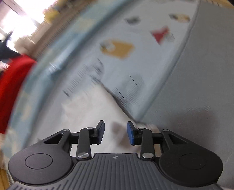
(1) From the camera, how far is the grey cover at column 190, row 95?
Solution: I'd estimate 17.9 centimeters.
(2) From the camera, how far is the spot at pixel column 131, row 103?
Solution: I'd estimate 23.4 centimeters.
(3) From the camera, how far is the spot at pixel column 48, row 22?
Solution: I'd estimate 73.6 centimeters.
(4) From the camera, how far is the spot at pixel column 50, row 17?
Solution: I'd estimate 72.3 centimeters.
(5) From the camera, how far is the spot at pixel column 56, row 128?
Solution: I'd estimate 32.1 centimeters.
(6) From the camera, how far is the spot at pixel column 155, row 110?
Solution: I'd estimate 20.4 centimeters.
